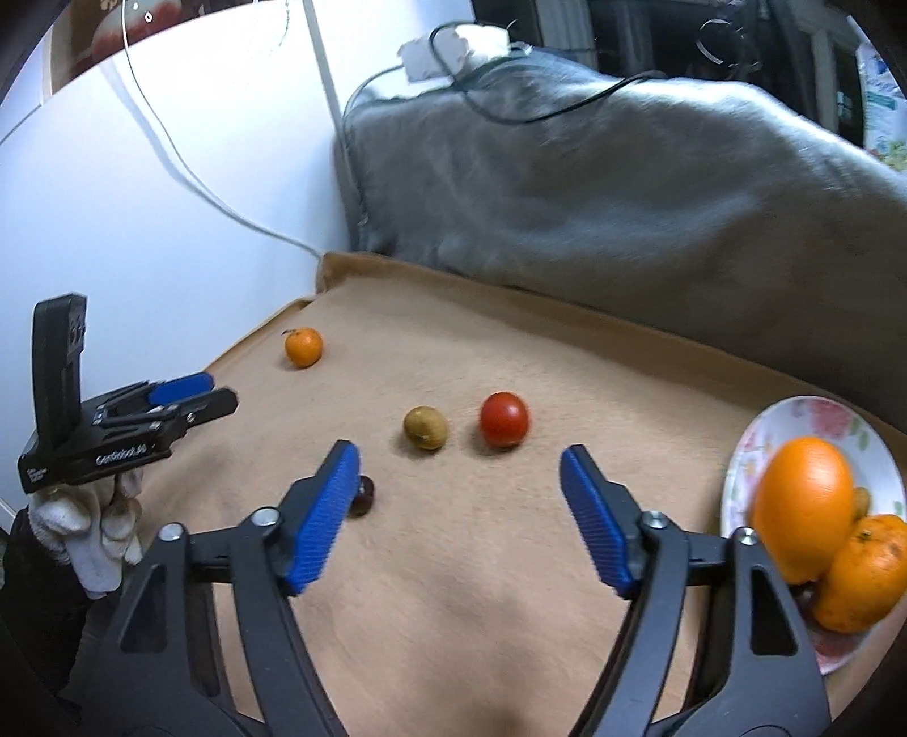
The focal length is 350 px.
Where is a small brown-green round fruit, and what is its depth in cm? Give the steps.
Position in the image: (423, 423)
Edges: (403, 428), (447, 428)
Size in the image = 447 − 403 = 44 px
Actual size ≈ 2.7 cm
Distance from the camera = focal length × actual size / size in the image = 350 × 2.7 / 44 = 21.5 cm
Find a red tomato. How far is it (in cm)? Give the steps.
Position in the image: (505, 415)
Edges: (504, 392), (504, 448)
Size in the image = 448 − 392 = 56 px
Actual size ≈ 3.4 cm
Distance from the camera = focal length × actual size / size in the image = 350 × 3.4 / 56 = 21.2 cm
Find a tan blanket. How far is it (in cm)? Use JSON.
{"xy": [461, 610], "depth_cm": 14.1}
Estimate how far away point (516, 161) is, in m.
0.22
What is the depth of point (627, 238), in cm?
19.7
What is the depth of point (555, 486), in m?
0.18
